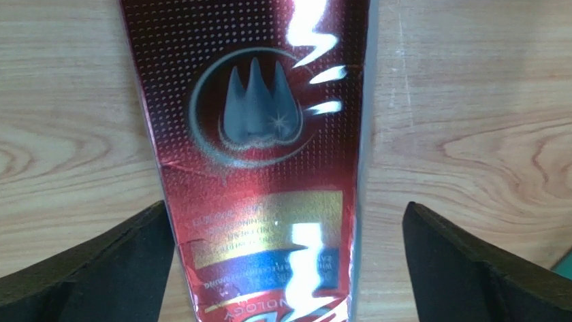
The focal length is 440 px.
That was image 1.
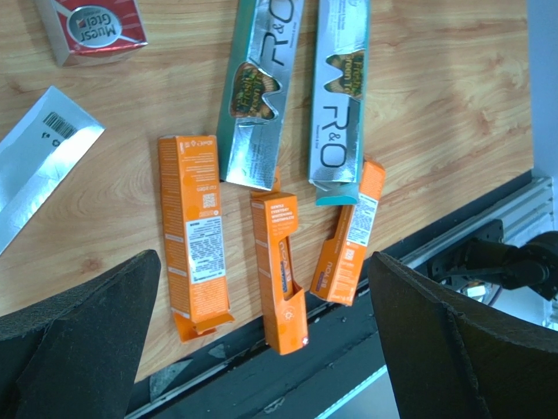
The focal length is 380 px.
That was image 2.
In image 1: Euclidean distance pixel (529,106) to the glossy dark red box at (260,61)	11.1 cm.
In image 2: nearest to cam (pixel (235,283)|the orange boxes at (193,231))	The orange boxes at (193,231).
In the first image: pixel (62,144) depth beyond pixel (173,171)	3.9 cm.
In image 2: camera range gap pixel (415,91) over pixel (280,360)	9.1 cm.
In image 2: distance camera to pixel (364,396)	49.3 cm.
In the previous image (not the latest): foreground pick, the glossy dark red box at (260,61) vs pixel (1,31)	The glossy dark red box at (260,61).
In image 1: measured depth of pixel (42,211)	17.6 cm.
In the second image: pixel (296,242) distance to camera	41.5 cm.
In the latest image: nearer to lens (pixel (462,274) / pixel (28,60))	Pixel (28,60).
